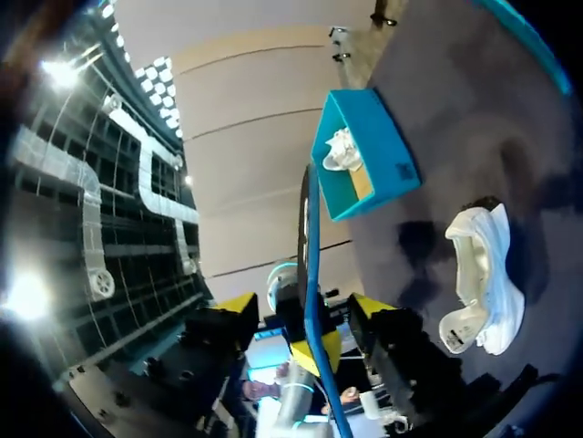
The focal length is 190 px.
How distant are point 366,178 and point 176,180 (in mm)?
7010

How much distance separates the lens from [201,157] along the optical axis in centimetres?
165.3

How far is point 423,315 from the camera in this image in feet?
1.510

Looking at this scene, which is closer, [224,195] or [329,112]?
[329,112]

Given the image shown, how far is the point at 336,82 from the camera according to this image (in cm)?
171.1

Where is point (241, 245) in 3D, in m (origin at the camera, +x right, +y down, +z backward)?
(-0.573, 0.196, -1.682)

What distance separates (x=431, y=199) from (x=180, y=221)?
22.663ft

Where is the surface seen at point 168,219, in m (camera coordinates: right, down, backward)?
(-4.514, -0.165, -5.239)

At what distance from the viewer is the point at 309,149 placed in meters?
1.864

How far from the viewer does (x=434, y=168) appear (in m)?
0.332

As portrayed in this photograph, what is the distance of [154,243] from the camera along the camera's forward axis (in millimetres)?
4529

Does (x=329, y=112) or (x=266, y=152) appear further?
(x=266, y=152)

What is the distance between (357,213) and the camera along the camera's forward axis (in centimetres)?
63.8

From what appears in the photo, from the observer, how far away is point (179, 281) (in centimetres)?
547.9

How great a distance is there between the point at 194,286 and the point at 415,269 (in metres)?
7.400

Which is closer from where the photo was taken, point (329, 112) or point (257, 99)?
point (329, 112)

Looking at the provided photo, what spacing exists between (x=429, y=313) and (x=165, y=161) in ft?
23.475

